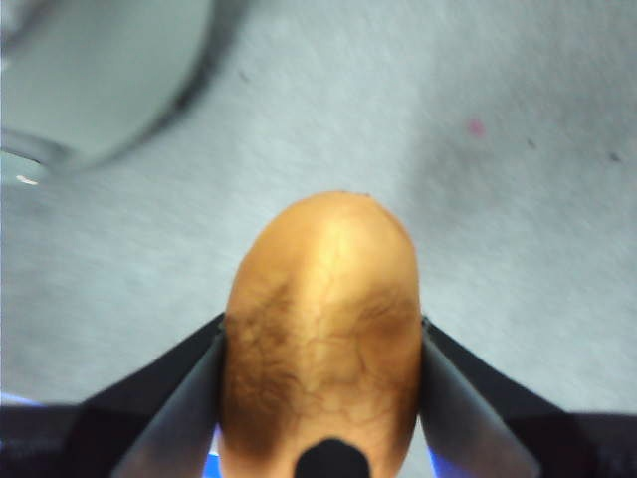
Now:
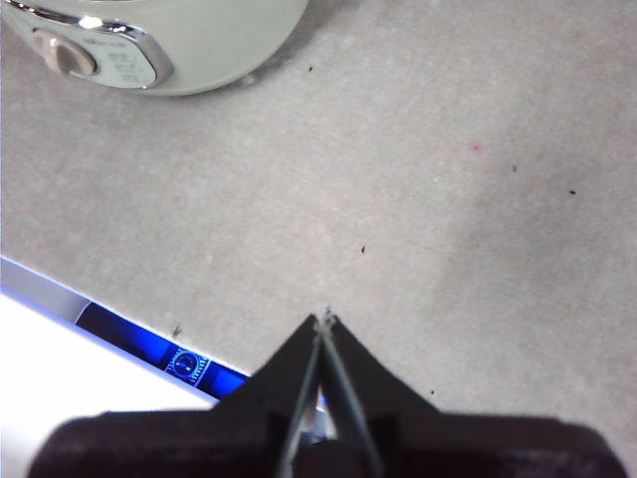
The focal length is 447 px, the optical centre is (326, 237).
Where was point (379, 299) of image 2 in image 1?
hidden
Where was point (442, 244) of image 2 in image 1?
[454, 263]
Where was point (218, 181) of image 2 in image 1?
[169, 249]
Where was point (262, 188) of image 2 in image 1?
[221, 245]
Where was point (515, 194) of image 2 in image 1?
[536, 178]
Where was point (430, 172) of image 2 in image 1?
[421, 175]
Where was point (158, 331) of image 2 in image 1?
hidden
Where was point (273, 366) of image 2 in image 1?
on the gripper
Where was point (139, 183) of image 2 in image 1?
[81, 273]
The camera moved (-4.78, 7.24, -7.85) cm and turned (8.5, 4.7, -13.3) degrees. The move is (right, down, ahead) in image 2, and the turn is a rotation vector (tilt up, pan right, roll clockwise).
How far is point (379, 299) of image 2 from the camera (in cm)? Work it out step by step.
In image 1: hidden, so can't triangulate
Estimated depth ≈ 36.8 cm
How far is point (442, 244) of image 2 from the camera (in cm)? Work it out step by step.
In image 1: (454, 263)
Lens distortion: small
Corrected for the turn = (454, 263) rotated by (-8.5, -4.7, 13.3) degrees = (401, 354)
Parallax in y = 354 − 244 = 110 px
Pixels from centre = 354 − 237 = 117 px
Depth = (focal length × move down − pixels from centre × move ahead) / parallax = (447 × 7.24 − 117 × (-7.85)) / 110 = (3236.28 − (-918.45)) / 110 = 4154.73 / 110 = 37.8 cm
